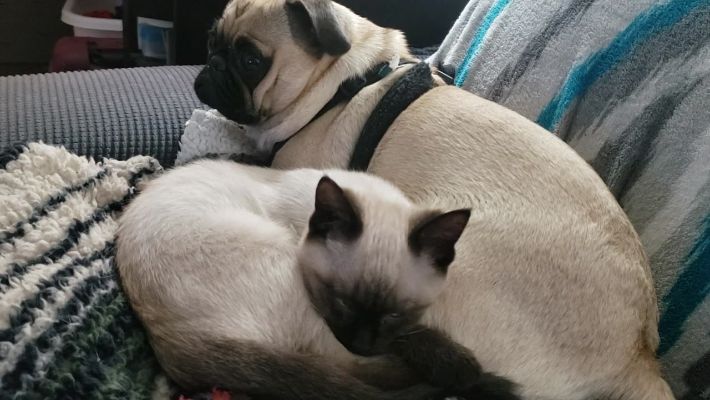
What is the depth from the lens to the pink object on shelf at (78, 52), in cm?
98.3
